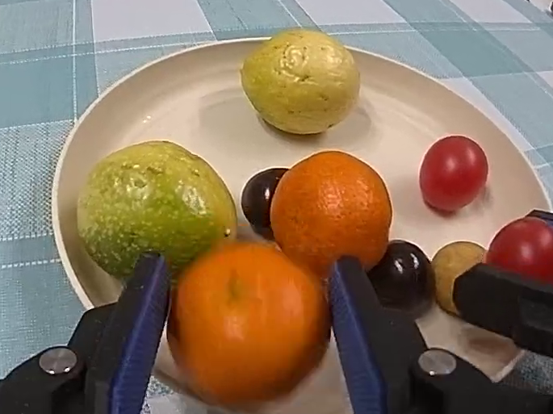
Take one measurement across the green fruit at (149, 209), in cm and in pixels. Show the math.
True size ≈ 4.8 cm
Endpoints: (85, 254), (212, 167)
Size in pixels = √((212 − 85)² + (254 − 167)²) = 154 px
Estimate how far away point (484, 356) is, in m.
0.136
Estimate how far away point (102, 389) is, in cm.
7.3
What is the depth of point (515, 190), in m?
0.195
